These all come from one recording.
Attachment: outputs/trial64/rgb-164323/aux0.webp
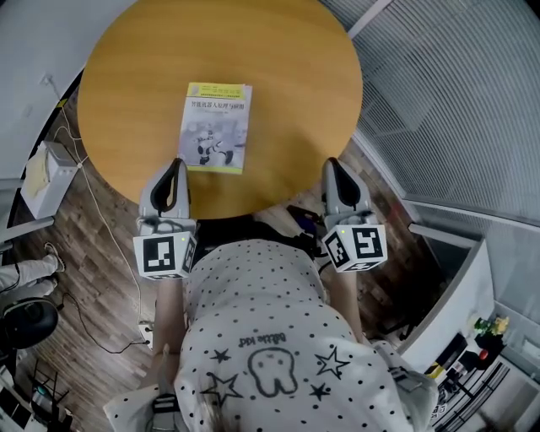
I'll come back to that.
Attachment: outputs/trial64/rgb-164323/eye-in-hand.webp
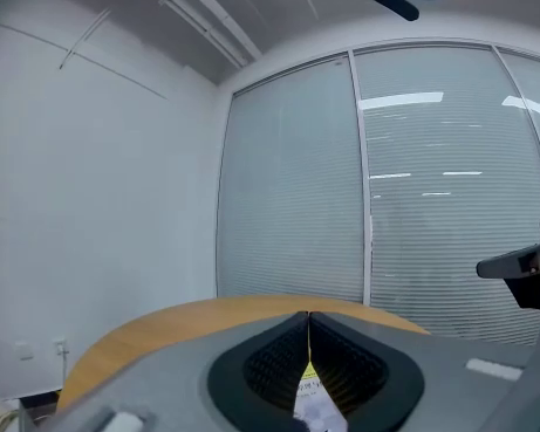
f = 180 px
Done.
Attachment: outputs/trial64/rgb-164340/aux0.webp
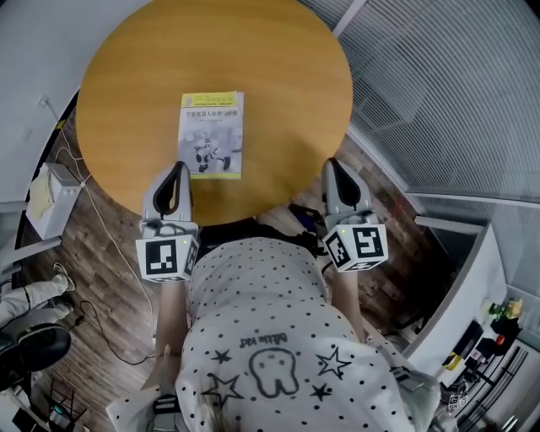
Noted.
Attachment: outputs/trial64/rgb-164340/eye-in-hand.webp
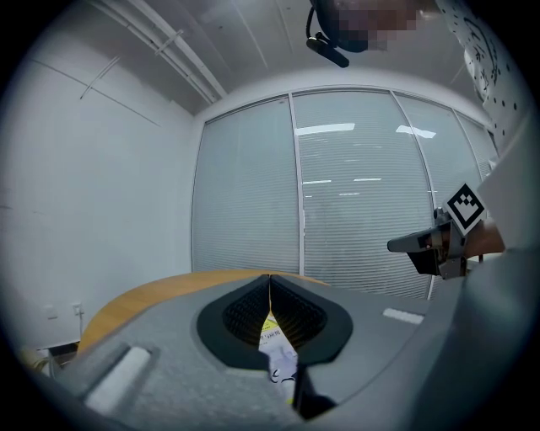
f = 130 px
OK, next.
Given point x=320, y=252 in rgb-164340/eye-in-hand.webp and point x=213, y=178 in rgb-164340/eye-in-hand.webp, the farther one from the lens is point x=213, y=178 in rgb-164340/eye-in-hand.webp.
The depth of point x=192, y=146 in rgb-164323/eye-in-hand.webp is 1539 mm.
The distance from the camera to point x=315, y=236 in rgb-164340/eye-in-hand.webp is 856 mm.
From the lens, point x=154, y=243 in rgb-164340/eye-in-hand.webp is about 964 mm away.
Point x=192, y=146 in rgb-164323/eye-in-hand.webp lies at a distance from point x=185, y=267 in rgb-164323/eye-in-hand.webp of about 1026 mm.
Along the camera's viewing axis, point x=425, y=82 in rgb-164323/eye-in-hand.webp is 669 mm out.
